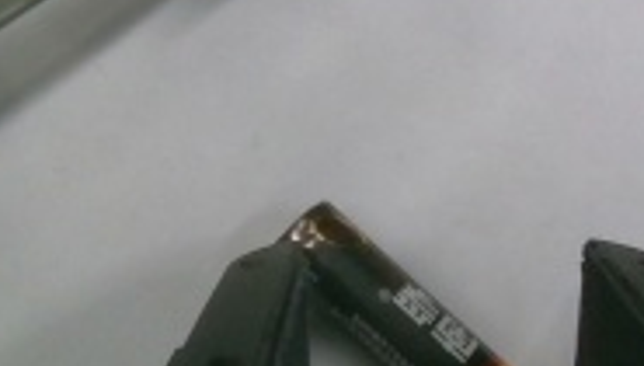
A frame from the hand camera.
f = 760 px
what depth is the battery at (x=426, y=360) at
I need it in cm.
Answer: Roughly 10.7 cm
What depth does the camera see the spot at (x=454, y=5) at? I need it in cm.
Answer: Roughly 15.0 cm
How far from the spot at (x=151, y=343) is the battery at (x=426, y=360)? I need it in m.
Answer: Roughly 0.042 m
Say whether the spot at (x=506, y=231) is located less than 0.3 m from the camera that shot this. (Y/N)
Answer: Y
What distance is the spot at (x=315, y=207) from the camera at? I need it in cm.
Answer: Roughly 11.7 cm
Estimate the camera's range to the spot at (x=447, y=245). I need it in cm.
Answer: Roughly 12.9 cm
